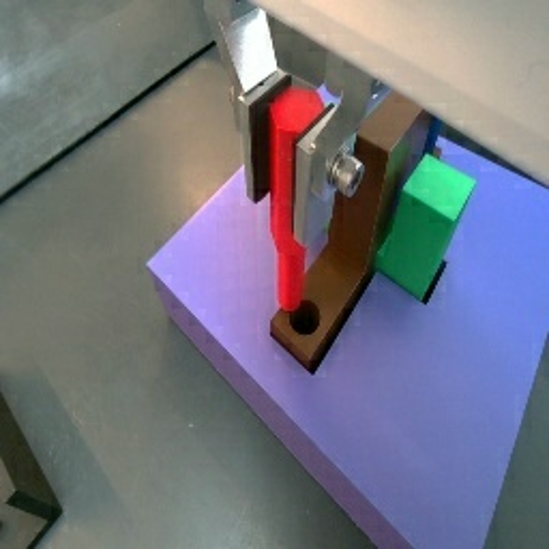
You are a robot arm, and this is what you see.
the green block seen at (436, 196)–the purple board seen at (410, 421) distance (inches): 3.6
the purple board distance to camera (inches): 7.1
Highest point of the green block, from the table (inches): 4.3
